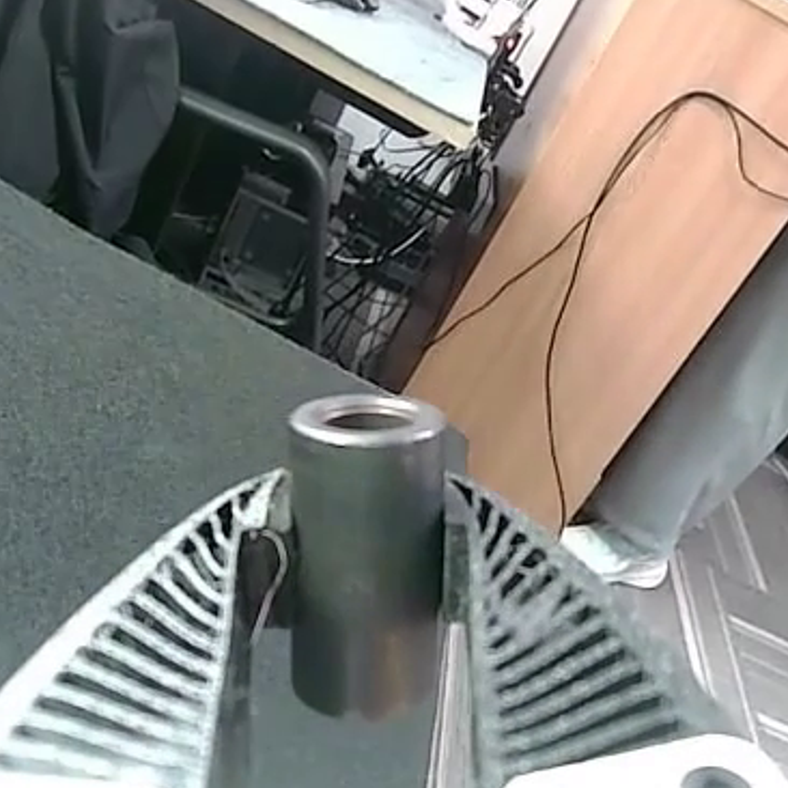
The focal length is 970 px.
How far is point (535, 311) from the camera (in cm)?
156.6
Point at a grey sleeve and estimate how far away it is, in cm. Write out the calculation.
Position in the image: (367, 580)
Opposite edges: (292, 552), (443, 560)
Span in pixels = √((443 - 292)² + (560 - 552)²) = 151 px
Physical span ≈ 2.0 cm
Depth = focal length · physical span / span in pixels = 970 · 2.0 / 151 = 12.8 cm
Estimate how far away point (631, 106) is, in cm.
140.0
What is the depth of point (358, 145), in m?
1.894
